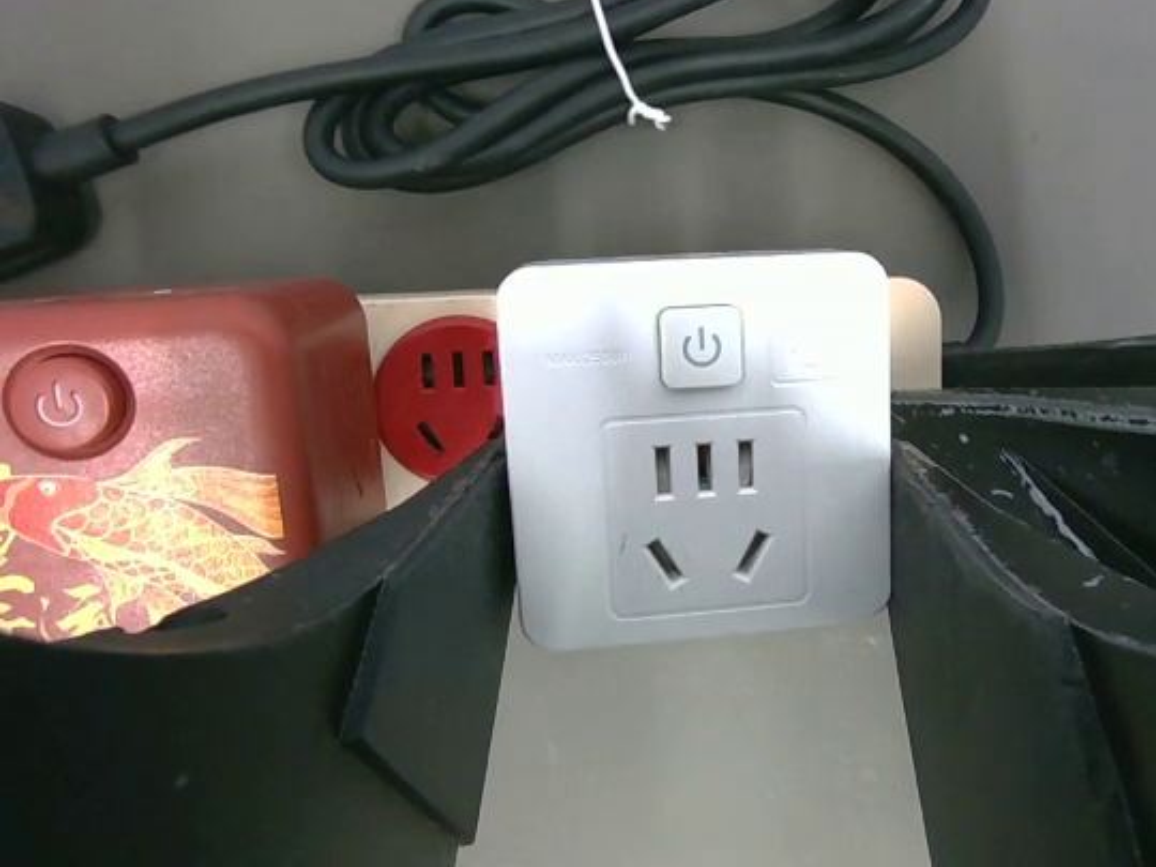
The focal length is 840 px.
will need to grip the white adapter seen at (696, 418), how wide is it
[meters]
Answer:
0.059
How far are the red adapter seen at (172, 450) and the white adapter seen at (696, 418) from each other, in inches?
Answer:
3.0
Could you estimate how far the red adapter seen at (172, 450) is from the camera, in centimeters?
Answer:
12.0
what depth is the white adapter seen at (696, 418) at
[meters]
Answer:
0.128
